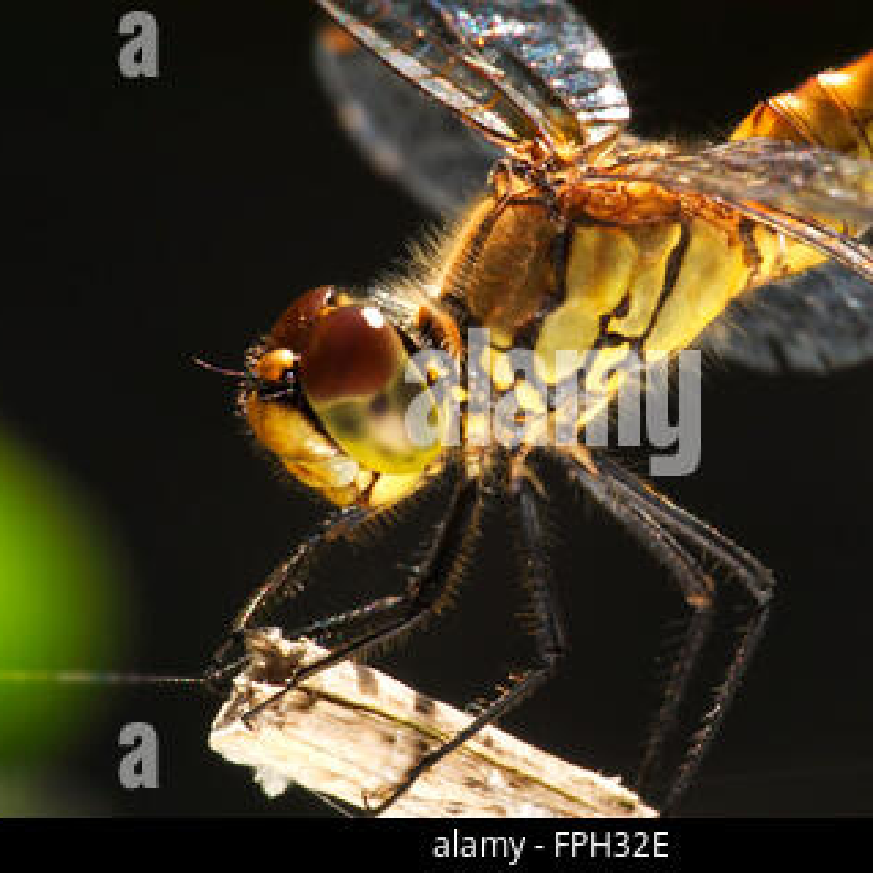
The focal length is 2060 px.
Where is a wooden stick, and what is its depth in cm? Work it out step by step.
Pixel: (387, 740)
Edges: (228, 701), (649, 816)
Apparent span = sqrt((649 - 228)**2 + (816 - 701)**2) = 436 px
True span ~ 1.2 cm
Depth = focal length * true span / apparent span = 2060 * 1.2 / 436 = 5.7 cm
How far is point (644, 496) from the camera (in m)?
0.062
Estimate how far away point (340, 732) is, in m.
0.056
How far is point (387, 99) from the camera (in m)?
0.074
